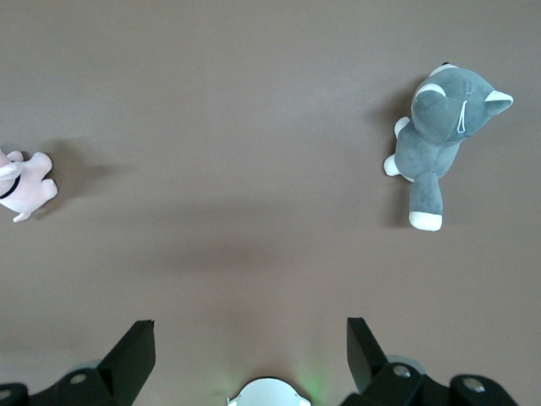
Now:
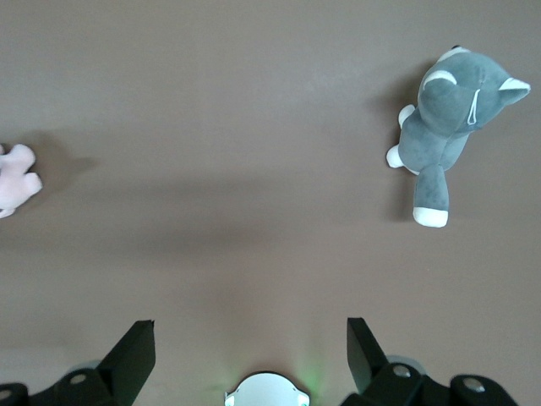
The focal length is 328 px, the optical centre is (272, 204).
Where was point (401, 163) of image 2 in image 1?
[398, 171]
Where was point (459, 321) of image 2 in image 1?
[457, 327]
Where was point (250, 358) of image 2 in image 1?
[252, 363]
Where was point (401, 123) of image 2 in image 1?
[397, 133]
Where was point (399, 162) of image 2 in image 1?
[395, 171]
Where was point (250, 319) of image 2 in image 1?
[253, 323]
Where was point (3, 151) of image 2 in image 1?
[23, 158]
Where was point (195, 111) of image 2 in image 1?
[204, 122]
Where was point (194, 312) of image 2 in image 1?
[199, 316]
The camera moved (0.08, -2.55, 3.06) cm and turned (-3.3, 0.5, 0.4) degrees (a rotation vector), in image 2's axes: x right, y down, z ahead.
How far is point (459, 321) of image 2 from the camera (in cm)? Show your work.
In image 1: (457, 327)
Lens distortion: small
Without the rotation = (457, 327) rotated by (3.3, -0.5, -0.4) degrees = (450, 304)
Parallax in y = 304 - 321 = -17 px
Pixels from centre = 304 - 204 = 100 px
Depth = (focal length · move down - pixels from centre · move ahead) / parallax = (328 · (-2.55) - 100 · 3.06) / (-17) = (-836.4 - 306) / (-17) = -1142.4 / (-17) = 67.2 cm
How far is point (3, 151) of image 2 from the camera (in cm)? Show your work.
In image 1: (23, 158)
Lens distortion: small
Without the rotation = (23, 158) rotated by (3.3, -0.5, -0.4) degrees = (16, 140)
Parallax in x = 16 - 3 = 13 px
Pixels from centre = 16 - 272 = -256 px
Depth = (focal length · move right - pixels from centre · move ahead) / parallax = (328 · 0.08 - (-256) · 3.06) / 13 = (26.24 - (-783.36)) / 13 = 809.6 / 13 = 62.3 cm
